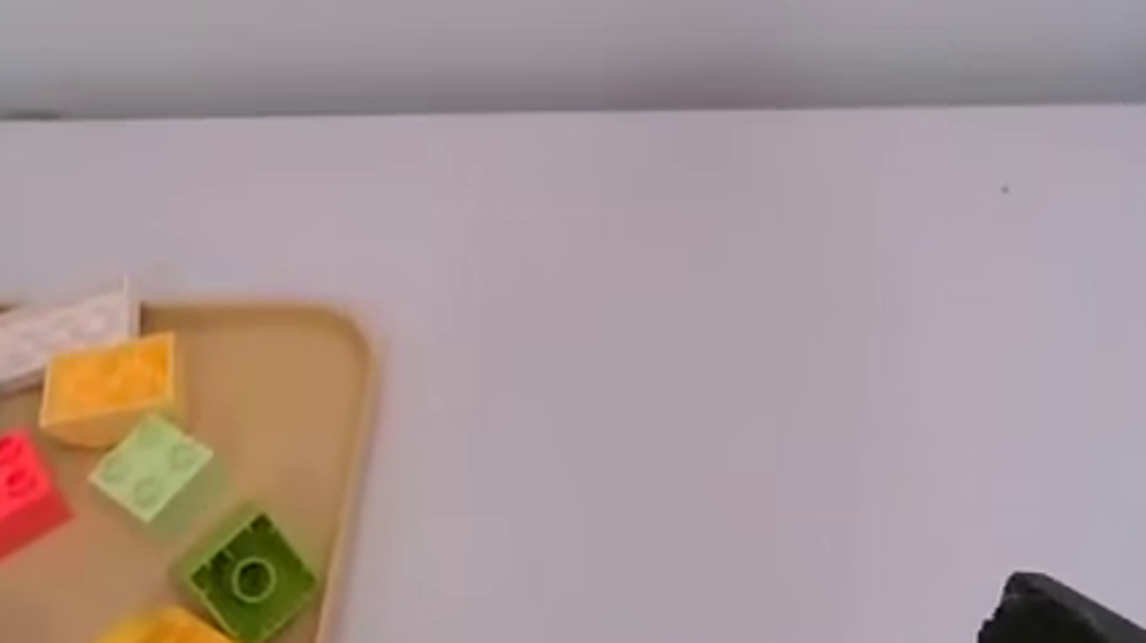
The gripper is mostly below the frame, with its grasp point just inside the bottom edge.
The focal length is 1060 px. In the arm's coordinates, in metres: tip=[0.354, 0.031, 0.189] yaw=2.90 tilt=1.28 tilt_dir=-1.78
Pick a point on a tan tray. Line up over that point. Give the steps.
Tan tray: at (282, 374)
Going straight down, the gripper lands: below the image
Offset right in the image ~ -0.094 m
Offset up in the image ~ 0.217 m
Image right, in the arm's axes = (cos(yaw), sin(yaw)) = (cos(2.90), sin(2.90)) = (-0.971, 0.239)
Image up, in the arm's axes = (-sin(yaw), cos(yaw)) = (-0.239, -0.971)
Move = offset right * image right + offset up * image up = -0.094 * (-0.971, 0.239) + 0.217 * (-0.239, -0.971) = (0.039, -0.233) m
Target = tip + move = (0.354, 0.031) + (0.039, -0.233) = (0.393, -0.202) m
Distance to move = sqrt(0.039**2 + (-0.233)**2) = 0.236 m
Lined up before moving (within 0.02 m)? 0.236 >= 0.02, so no
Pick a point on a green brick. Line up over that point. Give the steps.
Green brick: at (247, 571)
Going straight down, the gripper lands: below the image
Offset right in the image ~ -0.093 m
Offset up in the image ~ 0.130 m
Image right, in the arm's axes = (cos(yaw), sin(yaw)) = (cos(2.90), sin(2.90)) = (-0.971, 0.239)
Image up, in the arm's axes = (-sin(yaw), cos(yaw)) = (-0.239, -0.971)
Move = offset right * image right + offset up * image up = -0.093 * (-0.971, 0.239) + 0.130 * (-0.239, -0.971) = (0.059, -0.148) m
Target = tip + move = (0.354, 0.031) + (0.059, -0.148) = (0.413, -0.117) m
Distance to move = sqrt(0.059**2 + (-0.148)**2) = 0.159 m
Lined up before moving (within 0.02 m)? 0.159 >= 0.02, so no
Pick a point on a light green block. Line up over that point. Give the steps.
Light green block: at (155, 463)
Going straight down, the gripper lands: below the image
Offset right in the image ~ -0.128 m
Offset up in the image ~ 0.167 m
Image right, in the arm's axes = (cos(yaw), sin(yaw)) = (cos(2.90), sin(2.90)) = (-0.971, 0.239)
Image up, in the arm's axes = (-sin(yaw), cos(yaw)) = (-0.239, -0.971)
Move = offset right * image right + offset up * image up = -0.128 * (-0.971, 0.239) + 0.167 * (-0.239, -0.971) = (0.084, -0.193) m
Target = tip + move = (0.354, 0.031) + (0.084, -0.193) = (0.438, -0.162) m
Distance to move = sqrt(0.084**2 + (-0.193)**2) = 0.210 m
Lined up before moving (within 0.02 m)? 0.210 >= 0.02, so no
